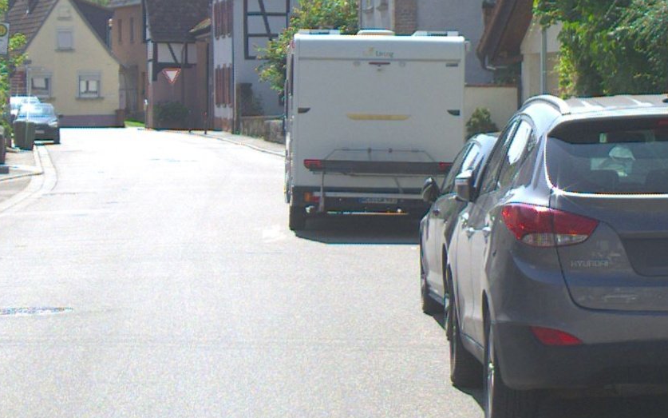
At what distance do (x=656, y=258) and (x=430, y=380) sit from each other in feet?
13.9

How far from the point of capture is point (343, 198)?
3584 centimetres

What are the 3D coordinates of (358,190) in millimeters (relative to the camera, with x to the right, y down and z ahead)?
(322, -239, 35970)

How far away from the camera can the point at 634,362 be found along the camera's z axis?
488 inches

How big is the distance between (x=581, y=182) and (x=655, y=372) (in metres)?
0.92

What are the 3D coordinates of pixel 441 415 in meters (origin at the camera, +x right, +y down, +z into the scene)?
(0.56, 1.08, 14.48)

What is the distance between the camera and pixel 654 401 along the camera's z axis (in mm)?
12690

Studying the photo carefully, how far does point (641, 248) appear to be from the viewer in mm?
12413

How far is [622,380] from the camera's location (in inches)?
487

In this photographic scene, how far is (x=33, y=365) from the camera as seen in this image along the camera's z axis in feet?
57.2

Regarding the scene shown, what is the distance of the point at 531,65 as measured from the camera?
58883mm

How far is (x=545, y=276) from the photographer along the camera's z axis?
41.1 ft

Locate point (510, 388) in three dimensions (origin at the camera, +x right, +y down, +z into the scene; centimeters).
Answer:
(84, 86, 1325)

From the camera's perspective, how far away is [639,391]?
41.1 ft
